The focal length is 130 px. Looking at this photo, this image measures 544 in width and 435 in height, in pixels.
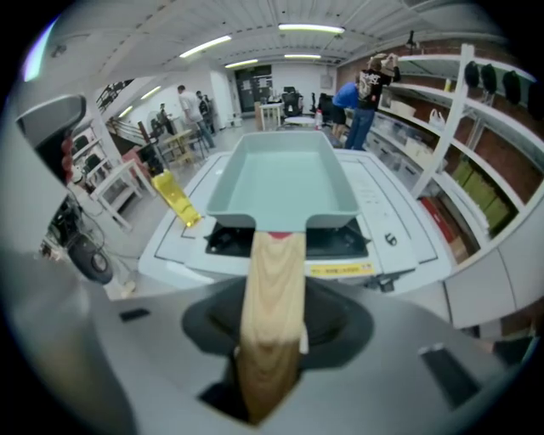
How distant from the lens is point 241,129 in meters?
4.197

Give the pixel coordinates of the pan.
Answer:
(280, 183)

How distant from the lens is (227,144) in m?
3.174

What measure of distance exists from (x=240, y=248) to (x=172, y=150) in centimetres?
373.0

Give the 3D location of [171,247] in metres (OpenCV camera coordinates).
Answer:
(-0.254, 0.083, 0.252)

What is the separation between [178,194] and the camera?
230 millimetres

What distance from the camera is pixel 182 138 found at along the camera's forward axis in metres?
2.116

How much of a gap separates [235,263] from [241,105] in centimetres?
781.5

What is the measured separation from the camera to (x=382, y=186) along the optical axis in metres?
0.350

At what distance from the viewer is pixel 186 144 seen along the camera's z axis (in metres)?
2.213

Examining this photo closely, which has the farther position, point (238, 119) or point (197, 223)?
point (238, 119)

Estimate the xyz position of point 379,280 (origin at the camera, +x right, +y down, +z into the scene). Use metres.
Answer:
(0.140, 0.091, 0.132)

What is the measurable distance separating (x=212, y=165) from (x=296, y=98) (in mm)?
4115

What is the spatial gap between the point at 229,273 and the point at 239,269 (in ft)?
0.042

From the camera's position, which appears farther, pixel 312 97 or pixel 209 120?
pixel 312 97

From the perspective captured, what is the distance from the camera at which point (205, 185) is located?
1.329 feet

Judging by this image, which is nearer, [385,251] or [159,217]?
[385,251]

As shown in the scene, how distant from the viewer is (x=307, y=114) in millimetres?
5436
